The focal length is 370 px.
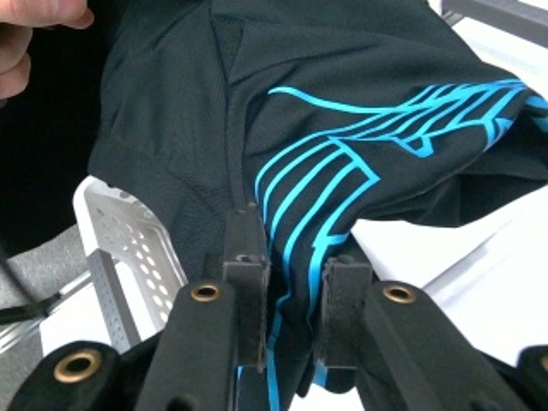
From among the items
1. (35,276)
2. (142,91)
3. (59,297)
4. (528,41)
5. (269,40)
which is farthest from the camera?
(35,276)

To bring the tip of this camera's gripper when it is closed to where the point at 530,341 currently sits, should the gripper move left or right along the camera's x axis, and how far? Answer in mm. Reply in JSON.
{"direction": "right", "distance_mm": 140}

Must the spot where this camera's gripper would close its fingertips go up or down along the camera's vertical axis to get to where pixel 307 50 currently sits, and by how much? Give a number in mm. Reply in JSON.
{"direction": "up", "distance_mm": 57}

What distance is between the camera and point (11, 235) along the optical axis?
1.033 meters

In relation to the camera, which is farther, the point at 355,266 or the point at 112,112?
the point at 112,112

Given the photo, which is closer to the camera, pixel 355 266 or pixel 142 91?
pixel 355 266

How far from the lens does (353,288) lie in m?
0.072

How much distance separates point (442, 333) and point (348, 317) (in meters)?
0.018

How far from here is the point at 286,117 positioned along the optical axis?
4.17 inches

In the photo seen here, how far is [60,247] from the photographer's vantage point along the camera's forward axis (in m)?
1.265

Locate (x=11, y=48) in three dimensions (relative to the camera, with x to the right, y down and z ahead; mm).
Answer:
(-121, -73, 161)

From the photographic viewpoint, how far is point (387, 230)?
0.268 metres

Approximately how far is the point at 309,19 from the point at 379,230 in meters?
0.173

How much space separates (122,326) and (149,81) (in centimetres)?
13.1

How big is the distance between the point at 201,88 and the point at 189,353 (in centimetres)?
10.8

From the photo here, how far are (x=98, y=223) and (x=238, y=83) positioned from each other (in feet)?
0.577

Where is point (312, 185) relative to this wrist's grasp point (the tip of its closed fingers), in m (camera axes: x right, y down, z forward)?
(0.010, -0.013, -0.022)

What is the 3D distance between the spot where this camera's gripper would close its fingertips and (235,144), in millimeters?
30

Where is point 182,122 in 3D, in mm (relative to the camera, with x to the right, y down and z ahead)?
(-34, -31, 136)

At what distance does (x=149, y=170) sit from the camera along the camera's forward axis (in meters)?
0.133

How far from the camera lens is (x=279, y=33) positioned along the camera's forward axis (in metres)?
0.126

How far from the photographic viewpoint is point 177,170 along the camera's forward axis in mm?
126

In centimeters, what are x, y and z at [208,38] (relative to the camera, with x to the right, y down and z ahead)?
(-2.6, -6.6, 14.5)

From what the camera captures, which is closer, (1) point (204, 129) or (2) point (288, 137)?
(2) point (288, 137)

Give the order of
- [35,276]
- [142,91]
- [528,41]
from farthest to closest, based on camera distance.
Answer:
1. [35,276]
2. [528,41]
3. [142,91]

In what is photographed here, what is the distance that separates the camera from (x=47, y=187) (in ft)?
3.220

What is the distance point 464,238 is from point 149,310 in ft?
0.685
